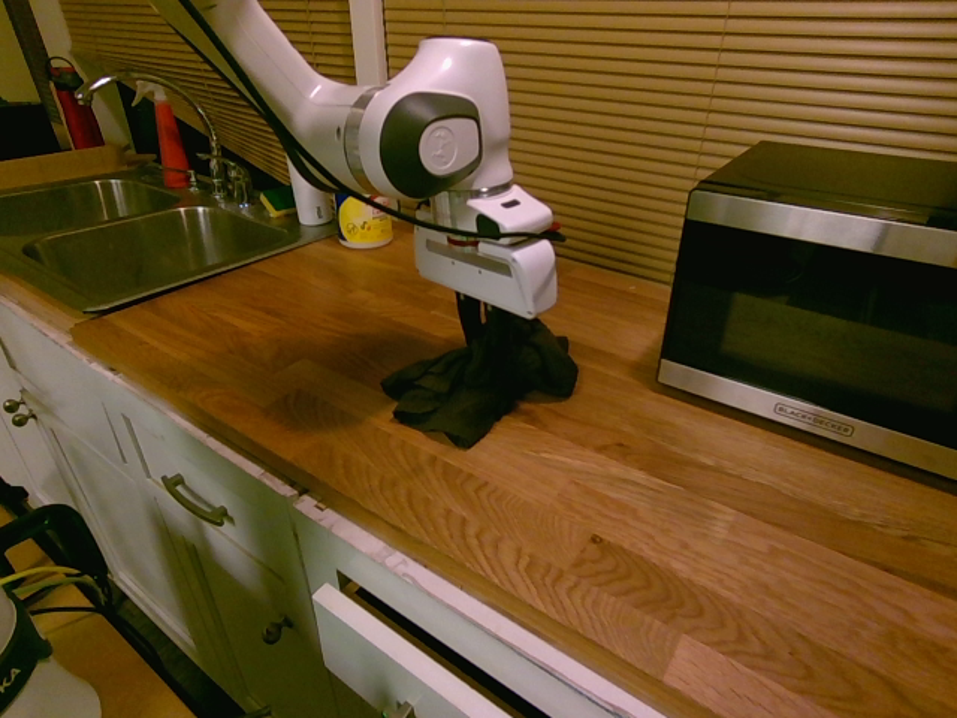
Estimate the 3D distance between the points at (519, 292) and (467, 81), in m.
0.196
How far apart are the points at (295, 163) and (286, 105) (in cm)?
5.6
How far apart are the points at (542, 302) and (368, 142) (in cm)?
21.9
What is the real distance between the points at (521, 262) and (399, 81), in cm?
18.7
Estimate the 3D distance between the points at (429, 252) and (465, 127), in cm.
19.5
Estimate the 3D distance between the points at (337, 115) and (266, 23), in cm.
8.5
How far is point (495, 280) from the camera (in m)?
0.605
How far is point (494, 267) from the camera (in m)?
0.603
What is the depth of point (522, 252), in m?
0.556
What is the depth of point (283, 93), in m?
0.505
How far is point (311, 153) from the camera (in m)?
0.531
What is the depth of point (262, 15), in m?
0.469
